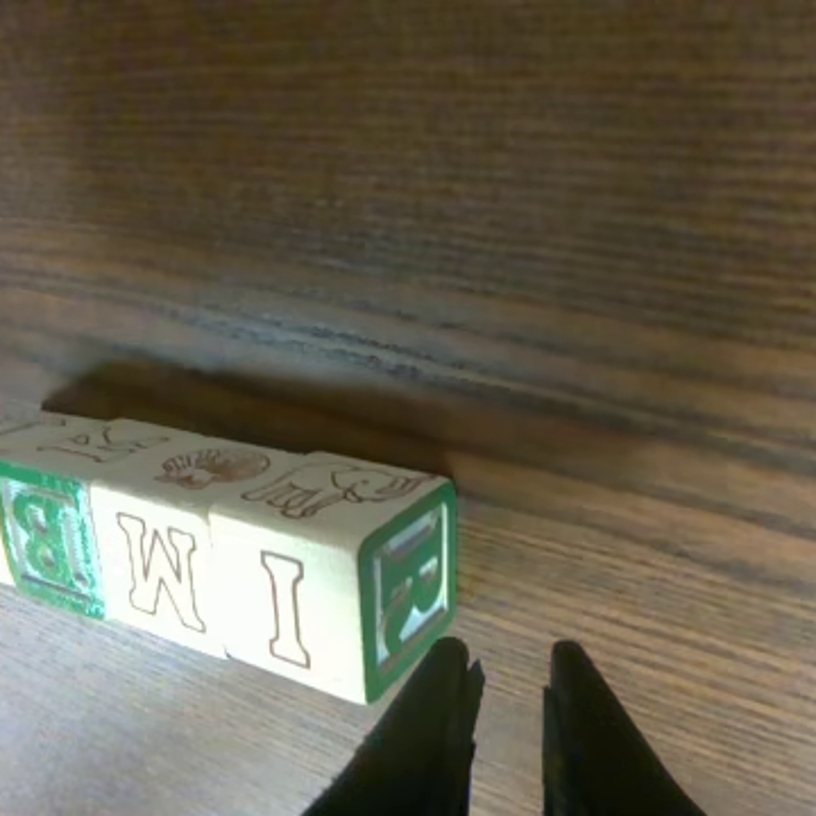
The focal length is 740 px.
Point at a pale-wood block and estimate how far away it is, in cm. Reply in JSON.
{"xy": [155, 497], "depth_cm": 12.7}
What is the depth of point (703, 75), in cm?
10.0
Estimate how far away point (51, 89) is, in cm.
15.6
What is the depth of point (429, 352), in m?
0.131
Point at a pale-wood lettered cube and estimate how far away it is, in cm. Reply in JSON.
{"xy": [336, 545], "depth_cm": 11.1}
